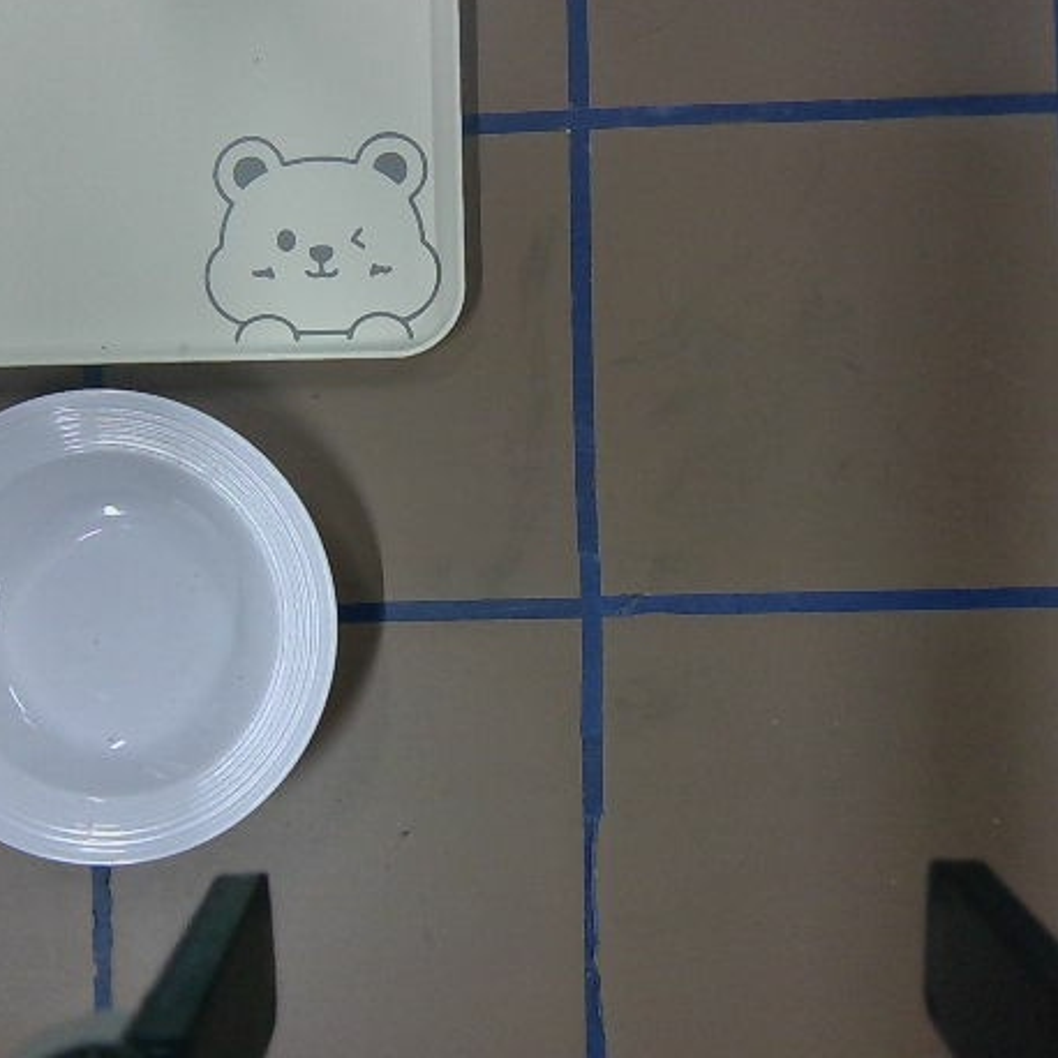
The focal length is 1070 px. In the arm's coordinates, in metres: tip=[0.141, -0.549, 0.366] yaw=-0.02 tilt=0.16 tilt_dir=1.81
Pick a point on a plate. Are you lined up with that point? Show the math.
Plate: at (105, 613)
Spot straight below the gripper: (572, 666)
Gap right in the image ≈ -0.229 m
Gap up in the image ≈ 0.029 m
Image right, in the arm's axes = (cos(yaw), sin(yaw)) = (cos(-0.02), sin(-0.02)) = (1.000, -0.020)
Image up, in the arm's axes = (-sin(yaw), cos(yaw)) = (0.020, 1.000)
Move = gap right * image right + gap up * image up = -0.229 * (1.000, -0.020) + 0.029 * (0.020, 1.000) = (-0.228, 0.034) m
New position = tip + move = (0.141, -0.549) + (-0.228, 0.034) = (-0.087, -0.515) m
Distance to move = sqrt((-0.228)^2 + 0.034^2) = 0.231 m
Lined up (within 0.02 m)? 0.231 >= 0.02, so no
